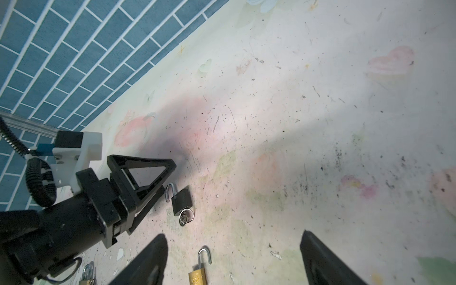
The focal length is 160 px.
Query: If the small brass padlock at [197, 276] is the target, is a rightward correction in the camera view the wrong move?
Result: Yes
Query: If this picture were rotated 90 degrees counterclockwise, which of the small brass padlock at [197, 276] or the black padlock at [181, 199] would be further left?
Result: The black padlock
